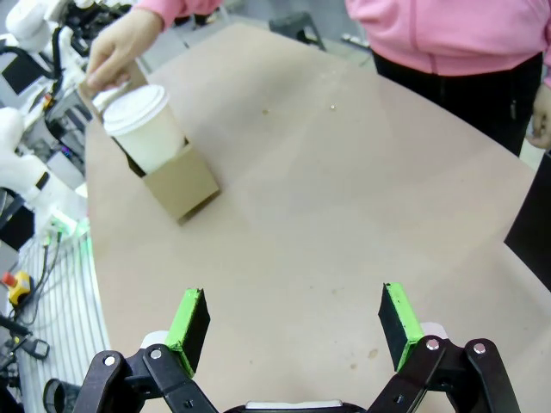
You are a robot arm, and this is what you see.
How much extra distance from the camera does the spot at x=49, y=132 have compared with the cup seen at x=145, y=126? Round it.
Roughly 149 centimetres.
I need to know: is the carrier seen at x=179, y=183 over 20 centimetres from the camera?
Yes.
Check whether the distance from the camera to the spot at x=97, y=325 exceeds 31 centimetres.
Yes.
What is the Euclidean distance between the carrier seen at x=179, y=183 and the cup seen at x=145, y=126? Round it.
Roughly 10 centimetres.
Distance, the spot at x=97, y=325 to the spot at x=28, y=101? Round it.
Roughly 288 centimetres.
Which is closer: the spot at x=299, y=169, the spot at x=318, y=344?
The spot at x=318, y=344.
Which is farther from the spot the photo was taken from, the spot at x=250, y=103 or the spot at x=28, y=101?
The spot at x=28, y=101.
quick q: the spot at x=34, y=329 under 30 centimetres from the cam?
No.
